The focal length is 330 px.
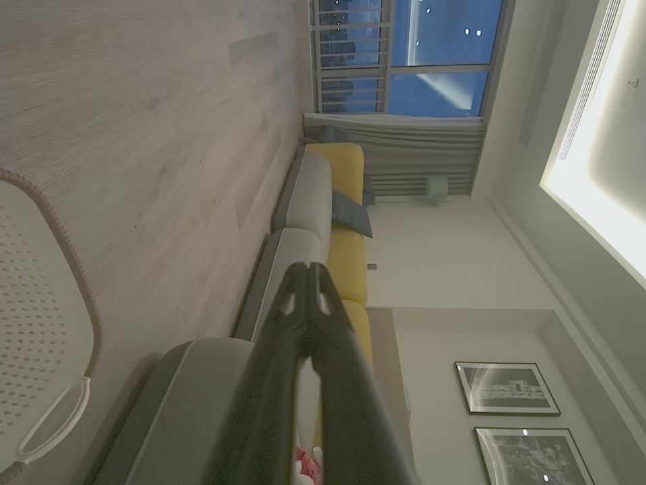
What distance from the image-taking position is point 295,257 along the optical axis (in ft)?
5.949

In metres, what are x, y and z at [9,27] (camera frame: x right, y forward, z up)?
(-0.477, 0.452, 0.327)

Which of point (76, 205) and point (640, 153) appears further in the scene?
point (640, 153)

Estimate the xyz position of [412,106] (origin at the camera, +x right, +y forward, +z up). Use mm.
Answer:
(1108, 4050, 1689)

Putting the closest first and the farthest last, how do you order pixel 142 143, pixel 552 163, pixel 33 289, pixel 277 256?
pixel 33 289 → pixel 142 143 → pixel 277 256 → pixel 552 163

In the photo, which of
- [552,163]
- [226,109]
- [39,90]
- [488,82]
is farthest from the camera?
[488,82]

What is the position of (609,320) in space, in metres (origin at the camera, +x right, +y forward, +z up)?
(2.124, 2.429, -0.584)

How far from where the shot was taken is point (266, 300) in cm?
150.9

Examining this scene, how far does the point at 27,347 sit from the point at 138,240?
0.387 m

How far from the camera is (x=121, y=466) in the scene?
0.594 m

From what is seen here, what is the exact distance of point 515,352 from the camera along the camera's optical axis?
274.1 centimetres

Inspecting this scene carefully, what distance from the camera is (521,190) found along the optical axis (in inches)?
147.14

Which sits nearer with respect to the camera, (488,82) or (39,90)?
(39,90)

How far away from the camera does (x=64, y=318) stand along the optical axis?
0.443 metres

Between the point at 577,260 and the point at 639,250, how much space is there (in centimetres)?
47.0

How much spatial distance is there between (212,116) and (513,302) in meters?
2.787

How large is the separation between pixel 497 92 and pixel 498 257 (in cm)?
187.5

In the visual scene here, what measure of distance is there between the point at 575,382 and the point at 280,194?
2.584m

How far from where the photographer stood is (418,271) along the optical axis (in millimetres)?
3185

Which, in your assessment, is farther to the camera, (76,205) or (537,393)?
(537,393)

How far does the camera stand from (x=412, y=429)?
2.251 metres

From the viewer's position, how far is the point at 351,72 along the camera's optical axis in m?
3.823

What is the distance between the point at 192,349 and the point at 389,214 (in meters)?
3.497
